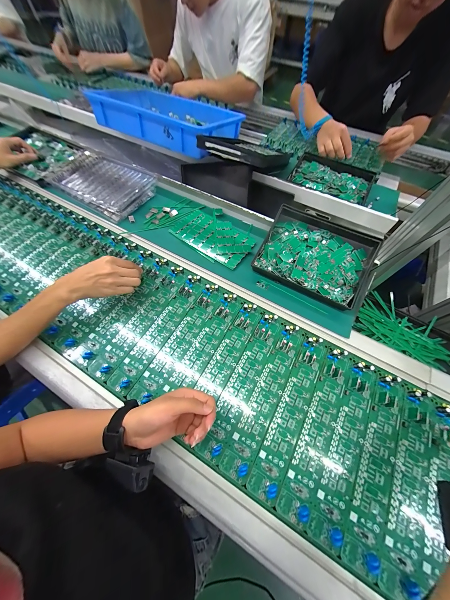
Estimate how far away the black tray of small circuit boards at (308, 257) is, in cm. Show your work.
Edges: (263, 240), (370, 280)
Actual size ~ 25.4 cm
Size in pixels = sqrt((370 - 263)**2 + (280 - 240)**2) = 114 px
Focal length ~ 200 px
Depth = focal length * actual size / size in pixels = 200 * 25.4 / 114 = 44.6 cm
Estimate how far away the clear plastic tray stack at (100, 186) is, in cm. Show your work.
Edges: (45, 178), (156, 182)
Actual size ~ 32.0 cm
Size in pixels = sqrt((156 - 45)**2 + (182 - 178)**2) = 111 px
Depth = focal length * actual size / size in pixels = 200 * 32.0 / 111 = 57.7 cm
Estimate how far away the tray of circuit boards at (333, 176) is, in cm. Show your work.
Edges: (295, 166), (370, 189)
Actual size ~ 23.8 cm
Size in pixels = sqrt((370 - 295)**2 + (189 - 166)**2) = 78 px
Depth = focal length * actual size / size in pixels = 200 * 23.8 / 78 = 61.0 cm
